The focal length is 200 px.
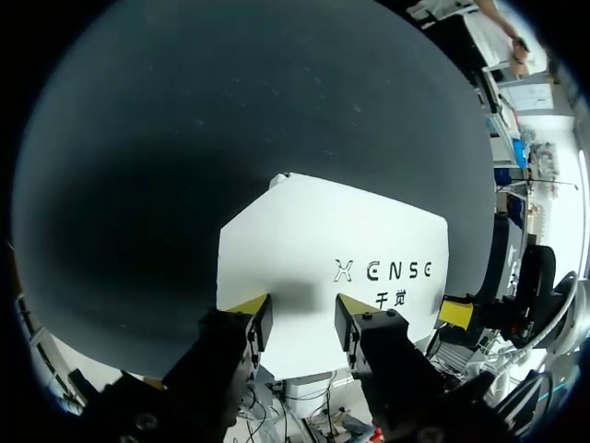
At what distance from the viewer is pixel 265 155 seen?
0.493 feet

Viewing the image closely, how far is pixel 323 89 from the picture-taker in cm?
16.0

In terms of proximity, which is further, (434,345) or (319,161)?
(434,345)

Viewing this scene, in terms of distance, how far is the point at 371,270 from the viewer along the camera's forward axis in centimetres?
14.6

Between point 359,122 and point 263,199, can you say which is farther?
point 359,122

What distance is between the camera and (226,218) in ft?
0.476

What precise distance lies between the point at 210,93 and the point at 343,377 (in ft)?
5.999

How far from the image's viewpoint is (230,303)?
11.3 cm

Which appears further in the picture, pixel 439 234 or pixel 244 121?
pixel 439 234

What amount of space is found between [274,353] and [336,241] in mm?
93

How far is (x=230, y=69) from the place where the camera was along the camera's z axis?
12.7cm

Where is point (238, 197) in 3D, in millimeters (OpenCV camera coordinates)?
(-52, -24, 147)

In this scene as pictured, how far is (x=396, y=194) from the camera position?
204 millimetres

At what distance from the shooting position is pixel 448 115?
0.245 m

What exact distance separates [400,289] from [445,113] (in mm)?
334

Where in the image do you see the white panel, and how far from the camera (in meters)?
[341, 249], 0.136 meters

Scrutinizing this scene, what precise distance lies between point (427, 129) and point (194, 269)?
1.110 feet

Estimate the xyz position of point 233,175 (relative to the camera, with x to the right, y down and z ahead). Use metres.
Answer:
(-0.055, -0.042, 0.144)
